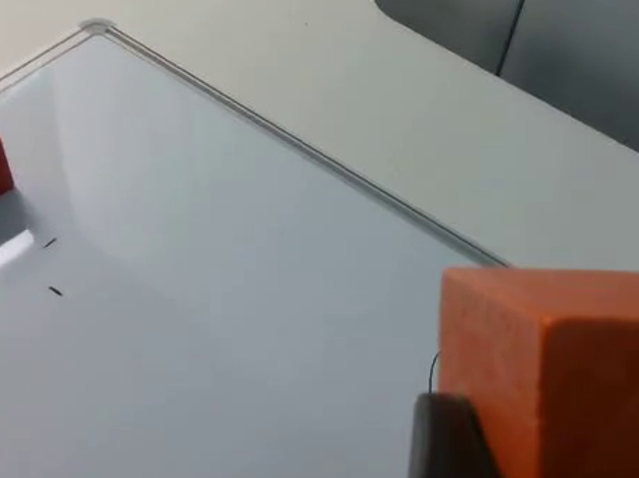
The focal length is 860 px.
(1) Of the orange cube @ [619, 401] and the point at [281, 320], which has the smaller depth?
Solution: The orange cube @ [619, 401].
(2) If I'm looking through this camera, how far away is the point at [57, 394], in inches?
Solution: ~20.8 in.
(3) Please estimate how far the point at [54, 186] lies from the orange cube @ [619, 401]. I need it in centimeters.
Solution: ~58.4 cm.
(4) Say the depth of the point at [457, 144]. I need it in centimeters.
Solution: ~71.6 cm.
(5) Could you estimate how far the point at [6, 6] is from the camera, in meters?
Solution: ~0.759 m.
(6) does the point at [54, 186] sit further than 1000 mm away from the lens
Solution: No.
